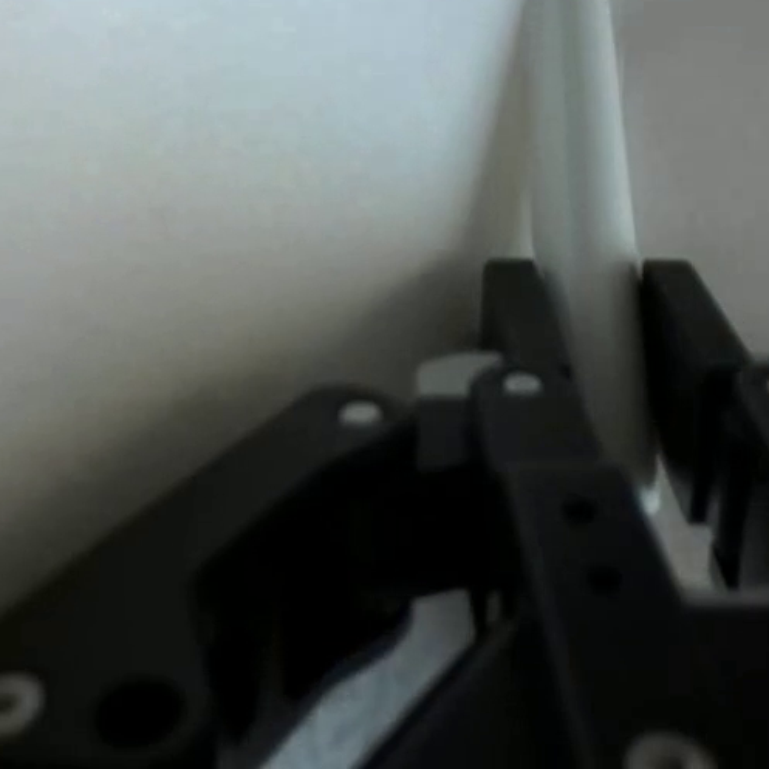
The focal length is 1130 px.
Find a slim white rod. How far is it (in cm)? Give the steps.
Location: (571, 102)
Opposite edges: (531, 237), (635, 225)
Size in pixels = sqrt((635 - 531)**2 + (237 - 225)**2) = 105 px
Real size ~ 1.5 cm
Distance from the camera = focal length * real size / size in pixels = 1130 * 1.5 / 105 = 16.1 cm
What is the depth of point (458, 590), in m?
0.127
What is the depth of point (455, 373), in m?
0.141
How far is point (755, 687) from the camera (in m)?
0.085
